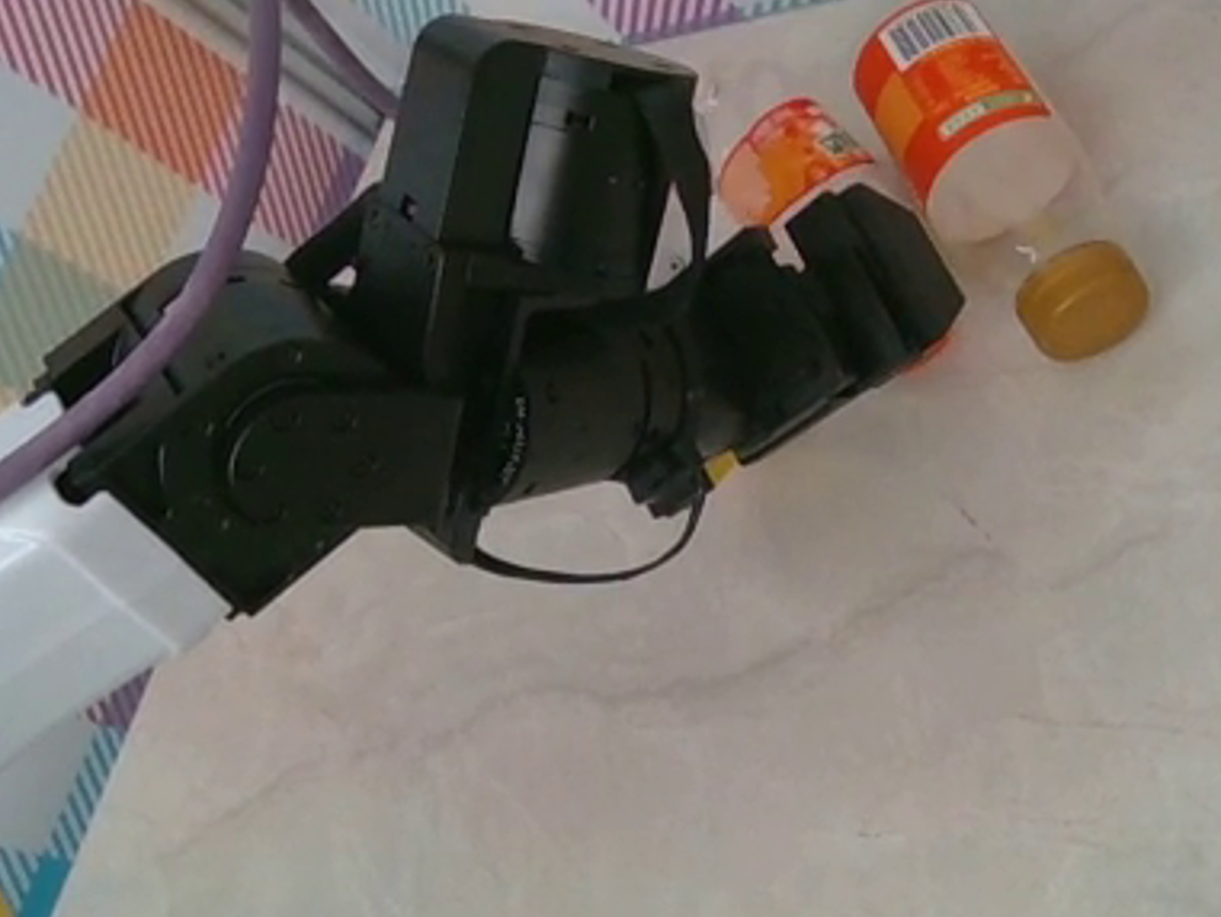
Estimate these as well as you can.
How wide is the tan cap at 1081,299 from the gripper's point of view? In cm, please. Just the number.
3.9
Judging from the image, how far is the tan cap at 1081,299 from the bottle at 998,171? In cm, please. Just the number.
6.5
